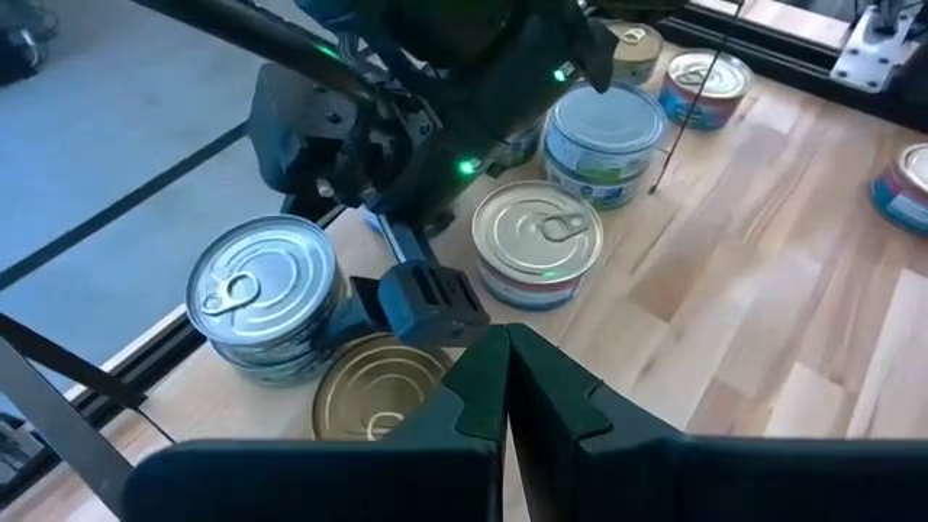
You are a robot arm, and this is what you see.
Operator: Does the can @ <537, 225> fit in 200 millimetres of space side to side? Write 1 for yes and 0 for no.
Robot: 1
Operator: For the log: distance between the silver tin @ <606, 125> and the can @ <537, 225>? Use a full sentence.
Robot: The distance separating the silver tin @ <606, 125> and the can @ <537, 225> is roughly 97 millimetres.
